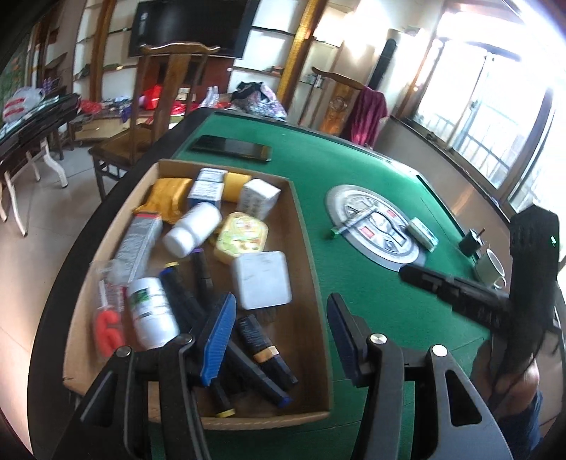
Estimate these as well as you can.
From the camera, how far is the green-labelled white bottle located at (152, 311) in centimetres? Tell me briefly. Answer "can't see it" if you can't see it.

Close to 13.3 cm.

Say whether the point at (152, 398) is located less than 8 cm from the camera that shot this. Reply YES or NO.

NO

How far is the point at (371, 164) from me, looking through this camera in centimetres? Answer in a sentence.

It's 60.5 cm away.

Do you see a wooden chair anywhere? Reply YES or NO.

YES

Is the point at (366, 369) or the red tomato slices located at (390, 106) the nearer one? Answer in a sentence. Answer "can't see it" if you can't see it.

can't see it

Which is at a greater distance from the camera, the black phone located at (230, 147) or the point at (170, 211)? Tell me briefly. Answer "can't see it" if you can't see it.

Looks like the black phone located at (230, 147).

